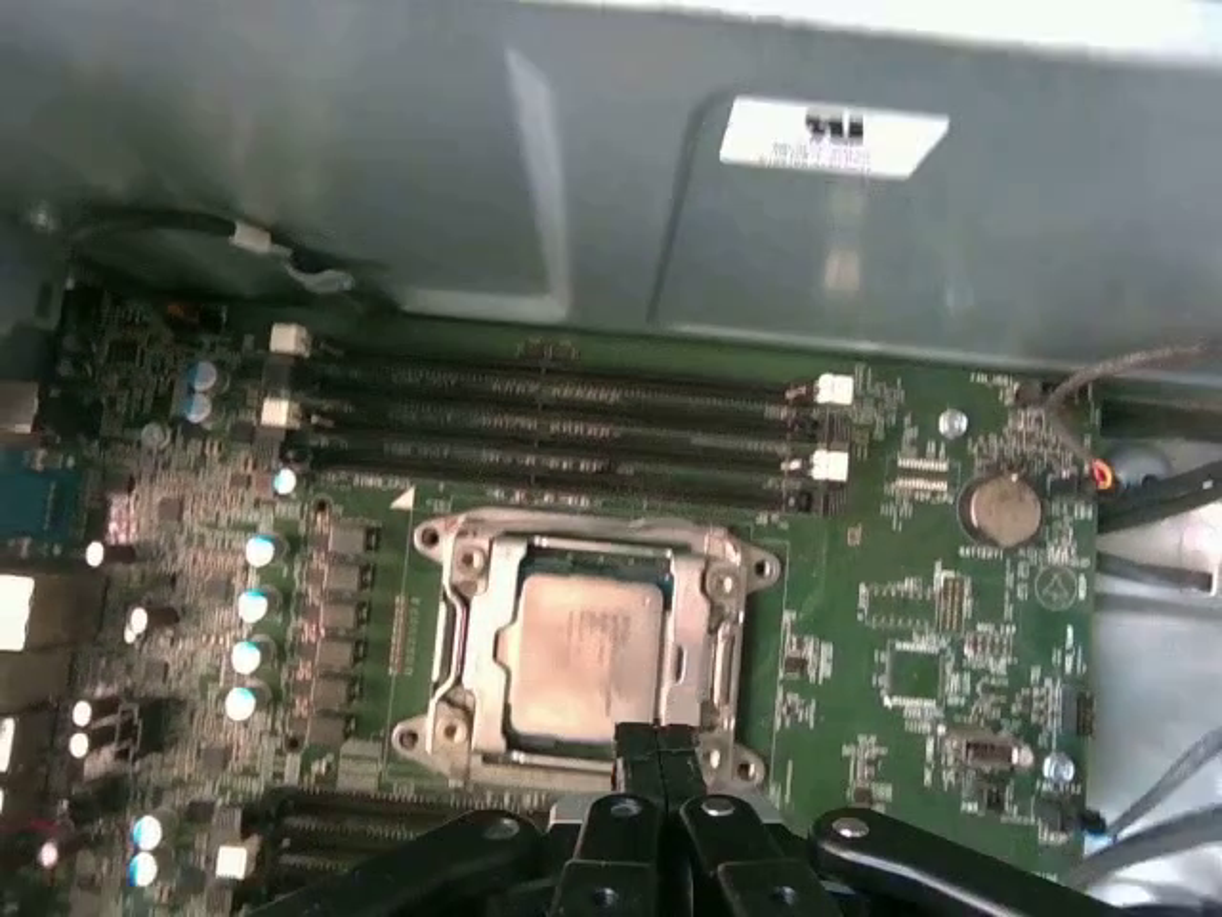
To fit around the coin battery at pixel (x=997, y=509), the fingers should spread 0.9 in.
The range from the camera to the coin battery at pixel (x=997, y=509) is 8.3 in.
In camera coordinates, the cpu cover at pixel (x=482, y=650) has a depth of 8.0 in.
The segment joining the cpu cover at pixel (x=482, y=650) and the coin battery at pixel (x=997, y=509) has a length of 5.8 in.
